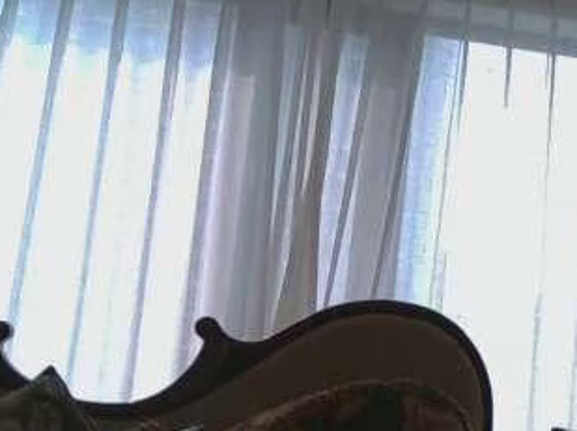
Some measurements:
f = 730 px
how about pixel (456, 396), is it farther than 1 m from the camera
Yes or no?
Yes.

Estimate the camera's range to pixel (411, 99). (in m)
2.83 m.

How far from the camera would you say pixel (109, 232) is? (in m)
2.68 m.

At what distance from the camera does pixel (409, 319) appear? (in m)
2.00 m.

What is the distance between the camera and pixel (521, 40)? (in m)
2.88 m.

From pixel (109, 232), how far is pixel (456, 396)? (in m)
1.40 m.

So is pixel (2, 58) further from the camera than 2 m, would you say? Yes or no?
Yes.

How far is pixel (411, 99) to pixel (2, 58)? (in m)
1.51 m.

